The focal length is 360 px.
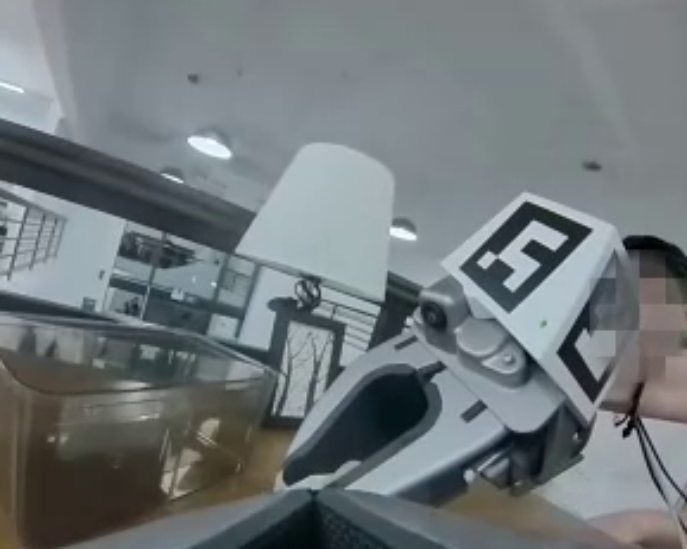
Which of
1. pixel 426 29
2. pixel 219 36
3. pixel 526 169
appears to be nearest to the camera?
pixel 426 29

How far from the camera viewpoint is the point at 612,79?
7.609 feet

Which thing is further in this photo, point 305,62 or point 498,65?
point 305,62

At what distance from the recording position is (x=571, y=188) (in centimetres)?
364.8

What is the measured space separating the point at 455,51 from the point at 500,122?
0.87m

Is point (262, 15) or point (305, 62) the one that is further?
point (305, 62)

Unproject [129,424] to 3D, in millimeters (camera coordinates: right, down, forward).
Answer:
(-119, 82, 169)

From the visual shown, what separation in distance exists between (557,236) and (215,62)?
4.06 meters

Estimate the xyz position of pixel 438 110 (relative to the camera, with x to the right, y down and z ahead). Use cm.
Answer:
(91.7, -158.5, 331.5)

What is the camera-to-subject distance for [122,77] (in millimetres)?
3558

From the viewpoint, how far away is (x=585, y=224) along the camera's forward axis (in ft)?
0.47

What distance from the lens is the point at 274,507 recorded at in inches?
3.40

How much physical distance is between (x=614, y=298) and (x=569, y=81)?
10.893 ft

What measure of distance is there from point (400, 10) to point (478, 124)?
135.0 centimetres

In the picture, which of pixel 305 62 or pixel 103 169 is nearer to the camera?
pixel 103 169

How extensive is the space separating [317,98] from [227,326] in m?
4.66

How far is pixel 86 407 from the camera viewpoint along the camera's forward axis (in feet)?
0.47

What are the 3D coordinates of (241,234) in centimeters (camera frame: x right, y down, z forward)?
(-16.0, -6.6, 55.4)

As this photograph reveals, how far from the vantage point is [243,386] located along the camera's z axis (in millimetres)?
265

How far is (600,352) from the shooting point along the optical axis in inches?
5.28

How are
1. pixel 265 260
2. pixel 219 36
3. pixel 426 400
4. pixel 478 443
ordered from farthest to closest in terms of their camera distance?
1. pixel 219 36
2. pixel 265 260
3. pixel 426 400
4. pixel 478 443

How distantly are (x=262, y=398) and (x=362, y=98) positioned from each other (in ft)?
12.03

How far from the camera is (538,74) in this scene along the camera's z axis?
2565 mm
